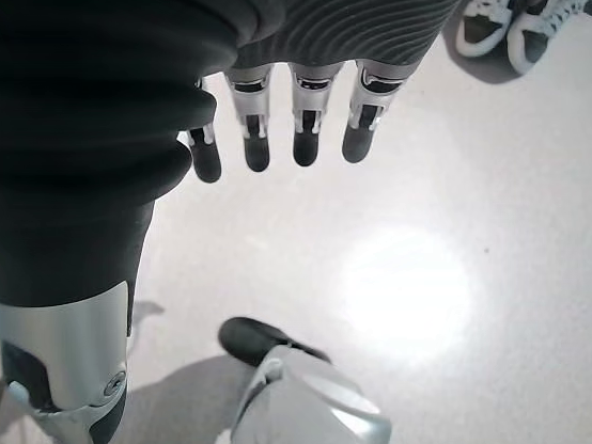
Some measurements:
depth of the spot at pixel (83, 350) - 6.0 centimeters
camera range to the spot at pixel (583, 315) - 63.6 centimeters
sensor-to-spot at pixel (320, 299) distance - 61.9 centimeters
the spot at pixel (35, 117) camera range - 3.8 centimeters
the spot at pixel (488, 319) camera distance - 62.6 centimeters
